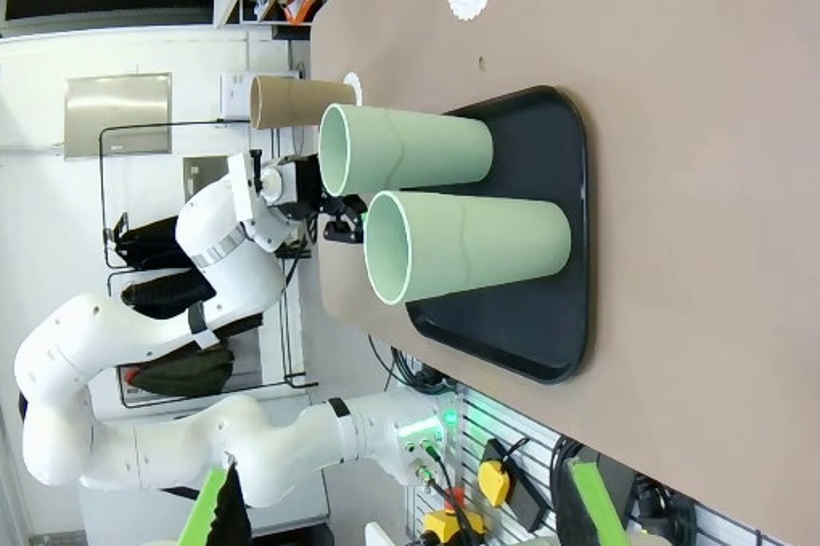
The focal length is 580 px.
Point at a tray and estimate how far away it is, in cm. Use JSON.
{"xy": [521, 326], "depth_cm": 56.0}
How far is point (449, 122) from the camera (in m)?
0.548
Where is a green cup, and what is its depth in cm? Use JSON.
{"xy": [433, 243], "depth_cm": 41.0}
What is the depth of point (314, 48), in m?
1.033
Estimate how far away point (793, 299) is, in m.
0.291
